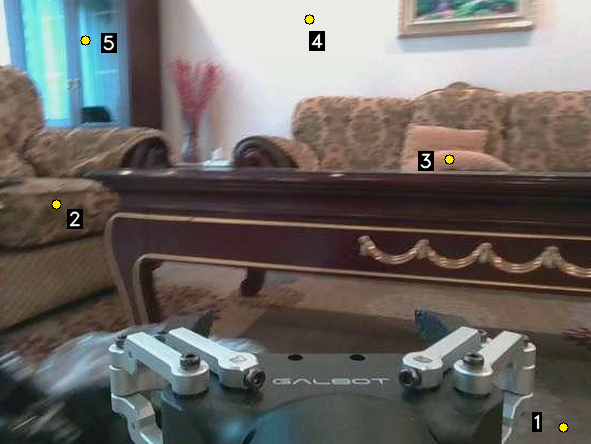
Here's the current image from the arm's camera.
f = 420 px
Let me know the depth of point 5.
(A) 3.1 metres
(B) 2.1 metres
A

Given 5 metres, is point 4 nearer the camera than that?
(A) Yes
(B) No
A

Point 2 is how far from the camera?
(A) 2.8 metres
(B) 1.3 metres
B

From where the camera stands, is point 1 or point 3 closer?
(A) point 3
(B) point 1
B

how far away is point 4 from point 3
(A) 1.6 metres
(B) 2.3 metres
A

